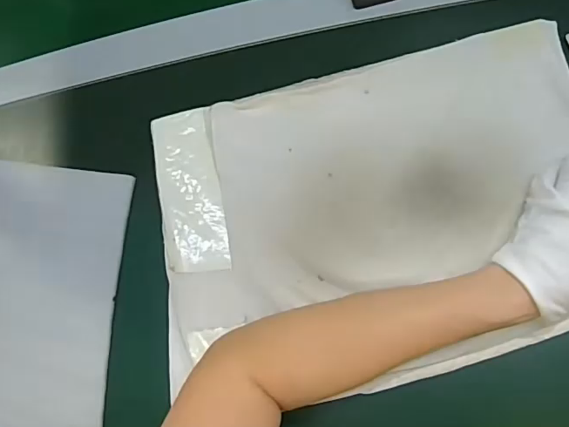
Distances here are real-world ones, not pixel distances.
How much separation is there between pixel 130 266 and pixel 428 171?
0.872 feet

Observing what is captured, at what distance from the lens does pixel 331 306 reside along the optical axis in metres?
0.41

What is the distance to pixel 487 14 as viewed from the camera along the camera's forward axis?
0.44 metres

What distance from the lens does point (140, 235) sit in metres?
0.47

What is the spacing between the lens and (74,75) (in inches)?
20.59

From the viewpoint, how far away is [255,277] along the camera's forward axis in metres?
0.44

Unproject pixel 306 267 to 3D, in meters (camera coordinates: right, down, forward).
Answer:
(0.017, 0.043, 0.430)

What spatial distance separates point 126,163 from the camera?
48.9cm

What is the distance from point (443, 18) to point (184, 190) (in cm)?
28.0

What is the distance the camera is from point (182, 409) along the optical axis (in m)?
0.34

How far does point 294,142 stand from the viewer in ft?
1.47

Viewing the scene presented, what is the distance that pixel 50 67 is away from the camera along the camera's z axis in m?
0.54

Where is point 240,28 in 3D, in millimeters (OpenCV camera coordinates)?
(-43, -171, 481)

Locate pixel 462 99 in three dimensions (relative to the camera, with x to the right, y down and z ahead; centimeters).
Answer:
(15.1, -9.4, 42.9)

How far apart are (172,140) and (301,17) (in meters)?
0.17

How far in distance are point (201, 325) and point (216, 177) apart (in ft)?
0.41
